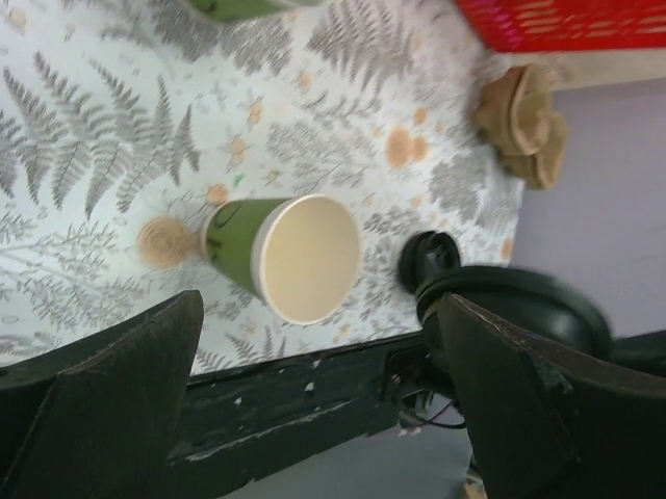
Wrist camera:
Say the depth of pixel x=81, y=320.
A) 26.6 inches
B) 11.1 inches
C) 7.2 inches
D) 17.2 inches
B) 11.1 inches
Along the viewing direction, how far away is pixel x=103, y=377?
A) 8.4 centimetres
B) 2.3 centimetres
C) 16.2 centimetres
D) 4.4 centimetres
A) 8.4 centimetres
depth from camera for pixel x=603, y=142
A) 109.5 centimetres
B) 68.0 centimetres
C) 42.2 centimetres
B) 68.0 centimetres
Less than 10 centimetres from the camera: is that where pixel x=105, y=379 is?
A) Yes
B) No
A) Yes
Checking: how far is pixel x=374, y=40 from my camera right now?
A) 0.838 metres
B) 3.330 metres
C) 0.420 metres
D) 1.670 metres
C) 0.420 metres
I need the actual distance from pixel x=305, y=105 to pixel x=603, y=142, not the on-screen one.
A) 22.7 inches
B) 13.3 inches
A) 22.7 inches
